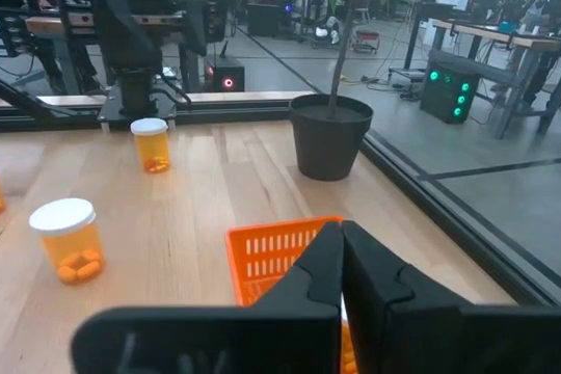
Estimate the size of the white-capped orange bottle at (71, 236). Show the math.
Actual size ~ 7.6 cm
Edge pixels: (54, 201), (92, 277)
Size in pixels = sqrt((92 - 54)**2 + (277 - 201)**2) = 85 px
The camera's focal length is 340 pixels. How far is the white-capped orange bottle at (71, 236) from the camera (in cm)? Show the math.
Distance = focal length * actual size / size in pixels = 340 * 7.6 / 85 = 30.4 cm
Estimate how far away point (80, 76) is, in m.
1.630
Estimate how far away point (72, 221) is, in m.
0.279
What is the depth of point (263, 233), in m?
0.307
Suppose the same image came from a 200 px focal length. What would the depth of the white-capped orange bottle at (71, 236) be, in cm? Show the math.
Distance = focal length * actual size / size in pixels = 200 * 7.6 / 85 = 17.9 cm
